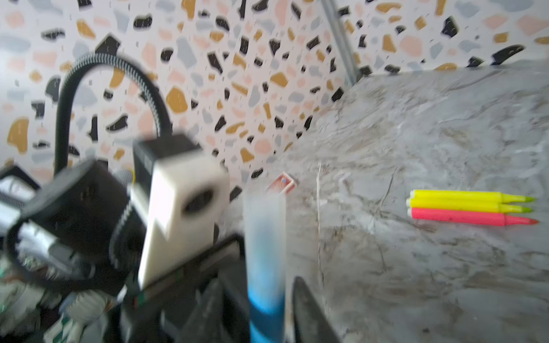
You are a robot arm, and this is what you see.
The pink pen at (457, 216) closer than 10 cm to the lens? no
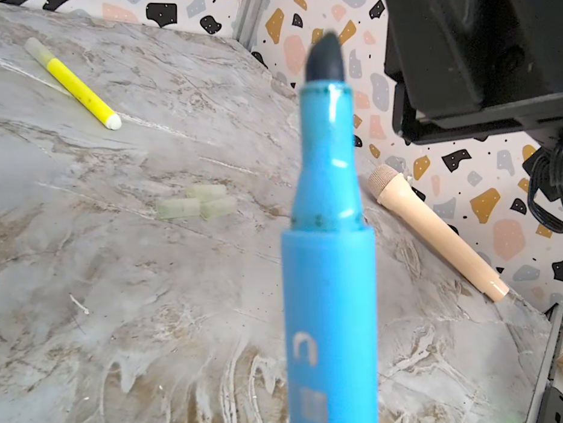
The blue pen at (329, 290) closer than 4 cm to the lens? no
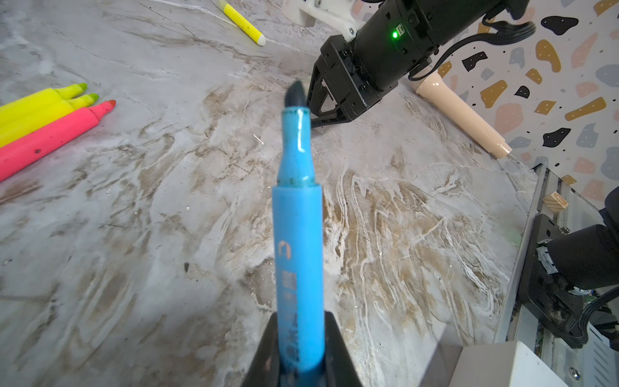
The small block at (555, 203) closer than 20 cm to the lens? no
